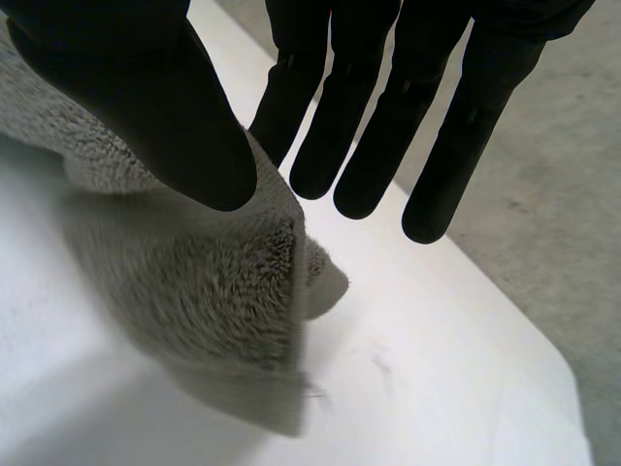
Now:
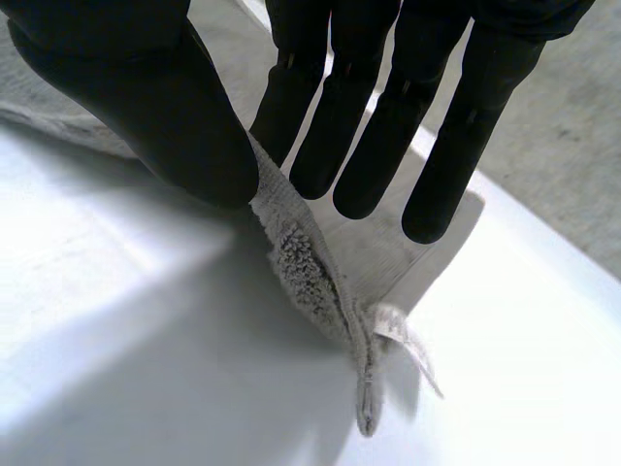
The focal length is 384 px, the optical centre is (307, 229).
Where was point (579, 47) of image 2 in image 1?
[531, 131]
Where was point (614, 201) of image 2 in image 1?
[552, 270]
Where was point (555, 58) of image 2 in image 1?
[511, 138]
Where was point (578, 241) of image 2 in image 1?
[519, 302]
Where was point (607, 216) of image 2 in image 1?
[545, 282]
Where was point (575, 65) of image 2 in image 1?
[527, 147]
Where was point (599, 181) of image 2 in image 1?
[540, 250]
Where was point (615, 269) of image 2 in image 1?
[548, 331]
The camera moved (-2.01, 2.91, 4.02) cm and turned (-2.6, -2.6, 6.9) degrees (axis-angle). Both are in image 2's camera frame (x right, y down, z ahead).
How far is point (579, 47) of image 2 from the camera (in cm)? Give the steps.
Same point in image 1: (531, 131)
Lens distortion: small
Corrected for the turn = (531, 131) rotated by (2.6, 2.6, -6.9) degrees = (543, 81)
Disparity in x = 543 - 579 = -36 px
Pixels from centre = 543 - 307 = 236 px
Depth = (focal length * move right - pixels from centre * move ahead) / disparity = (384 * (-2.01) - 236 * 4.02) / (-36) = (-771.84 - 948.72) / (-36) = -1720.56 / (-36) = 47.8 cm
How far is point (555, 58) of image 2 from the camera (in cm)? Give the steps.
Same point in image 1: (511, 138)
Lens distortion: small
Corrected for the turn = (511, 138) rotated by (2.6, 2.6, -6.9) degrees = (523, 91)
Disparity in y = 91 - 58 = 33 px
Pixels from centre = 91 - 229 = -138 px
Depth = (focal length * move down - pixels from centre * move ahead) / disparity = (384 * 2.91 - (-138) * 4.02) / 33 = (1117.44 - (-554.76)) / 33 = 1672.2 / 33 = 50.7 cm
